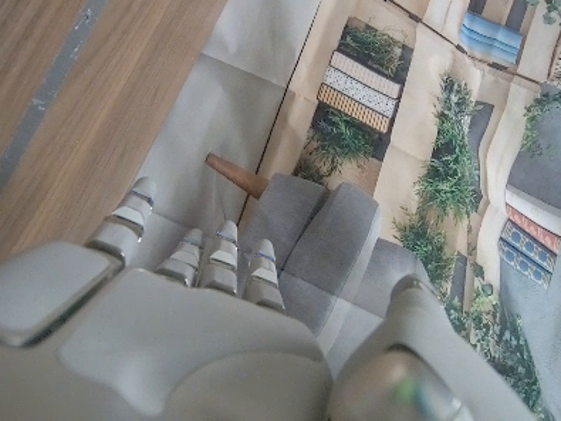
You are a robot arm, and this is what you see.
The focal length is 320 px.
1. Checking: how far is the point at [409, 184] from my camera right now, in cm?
49.3
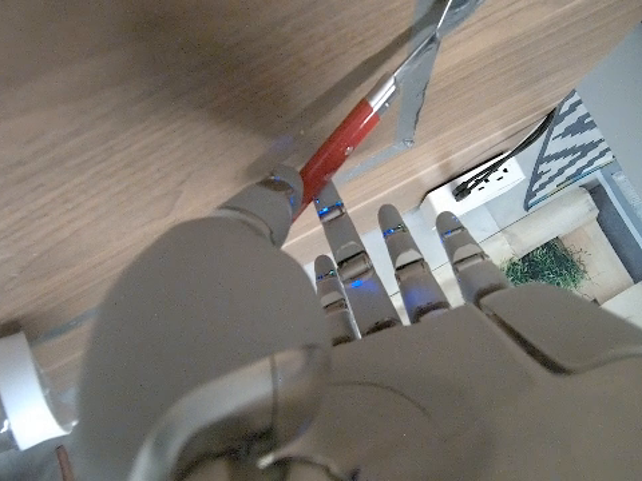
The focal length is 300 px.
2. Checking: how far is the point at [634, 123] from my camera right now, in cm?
101.8
